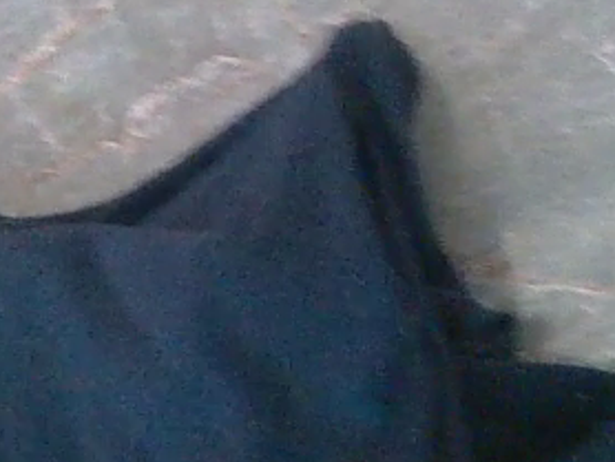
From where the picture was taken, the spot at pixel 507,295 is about 18.6 cm away.
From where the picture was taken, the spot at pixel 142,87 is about 23.3 cm away.
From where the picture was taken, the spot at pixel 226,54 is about 22.3 cm away.
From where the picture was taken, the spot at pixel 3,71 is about 25.6 cm away.
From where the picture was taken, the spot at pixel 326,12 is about 21.2 cm away.
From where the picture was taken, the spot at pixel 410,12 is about 20.3 cm away.
